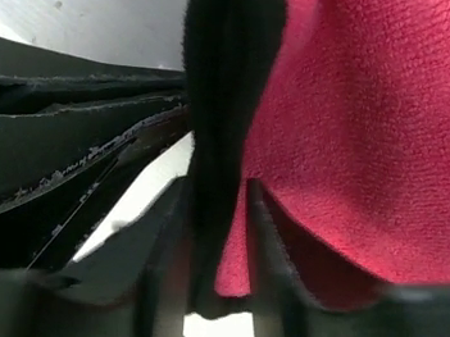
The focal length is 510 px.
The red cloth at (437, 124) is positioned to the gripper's right.
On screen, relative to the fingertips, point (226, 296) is lower.
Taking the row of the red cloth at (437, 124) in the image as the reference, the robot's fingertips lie below it.
